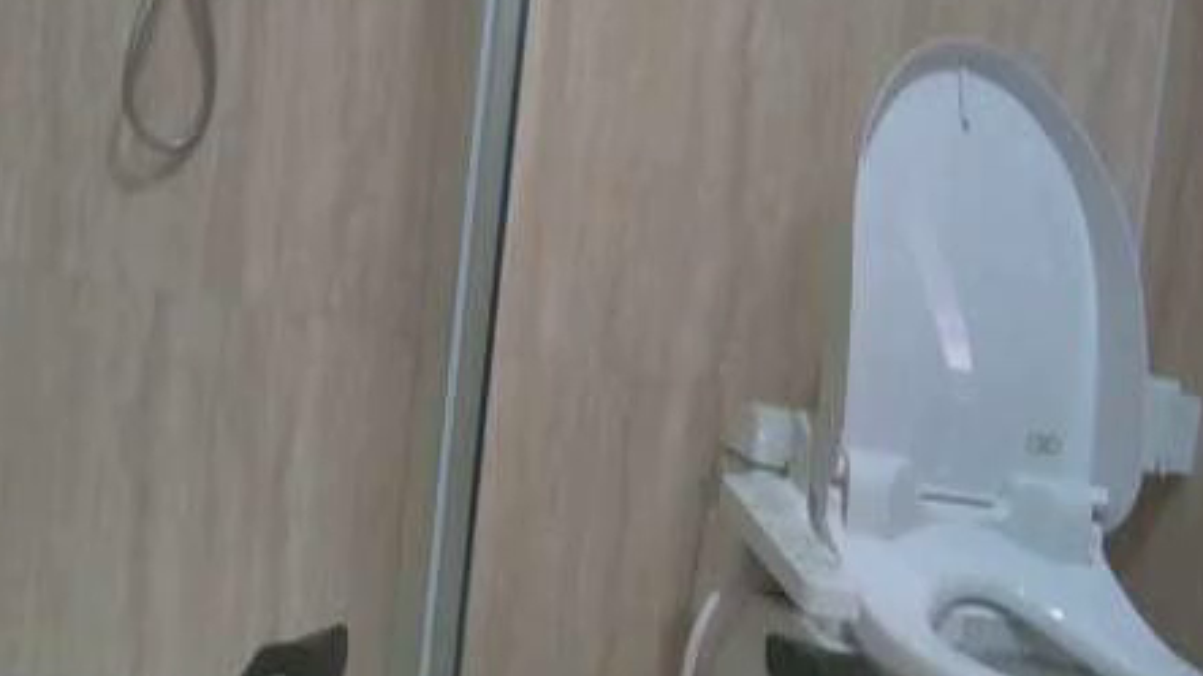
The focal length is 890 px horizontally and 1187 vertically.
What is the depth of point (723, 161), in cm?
138.7
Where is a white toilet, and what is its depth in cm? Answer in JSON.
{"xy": [995, 441], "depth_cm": 113.4}
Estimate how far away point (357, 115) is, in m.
1.300
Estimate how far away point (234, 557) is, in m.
1.279
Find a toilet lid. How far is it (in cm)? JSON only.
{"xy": [1000, 332], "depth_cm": 115.1}
